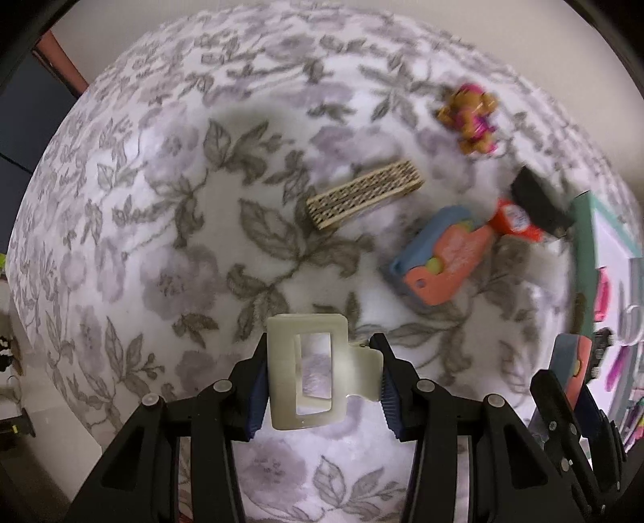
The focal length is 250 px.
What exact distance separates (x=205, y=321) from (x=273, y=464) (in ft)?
0.36

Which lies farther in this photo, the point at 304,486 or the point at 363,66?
the point at 363,66

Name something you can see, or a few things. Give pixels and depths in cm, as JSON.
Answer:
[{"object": "floral cloth", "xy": [169, 225], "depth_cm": 16.0}]

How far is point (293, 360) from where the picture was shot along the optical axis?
9.1 centimetres

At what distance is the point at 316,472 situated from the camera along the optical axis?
133 millimetres

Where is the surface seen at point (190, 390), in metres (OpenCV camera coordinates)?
(-0.091, 0.080, 0.143)

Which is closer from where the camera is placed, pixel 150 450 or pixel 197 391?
pixel 150 450

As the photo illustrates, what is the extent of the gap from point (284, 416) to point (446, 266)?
0.12 metres

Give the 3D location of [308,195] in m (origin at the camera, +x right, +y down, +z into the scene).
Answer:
(-0.009, -0.054, 0.160)

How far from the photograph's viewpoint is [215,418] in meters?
0.06

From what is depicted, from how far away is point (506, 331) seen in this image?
143mm

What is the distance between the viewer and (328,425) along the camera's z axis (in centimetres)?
13.9

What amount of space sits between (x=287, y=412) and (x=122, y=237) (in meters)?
0.19

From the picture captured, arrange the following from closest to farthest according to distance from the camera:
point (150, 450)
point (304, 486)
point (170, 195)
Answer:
1. point (150, 450)
2. point (304, 486)
3. point (170, 195)

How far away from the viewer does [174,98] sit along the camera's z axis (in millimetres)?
183

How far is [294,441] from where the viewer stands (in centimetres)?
13.8

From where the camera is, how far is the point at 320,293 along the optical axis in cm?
15.1

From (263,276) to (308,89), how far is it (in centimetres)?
16.6
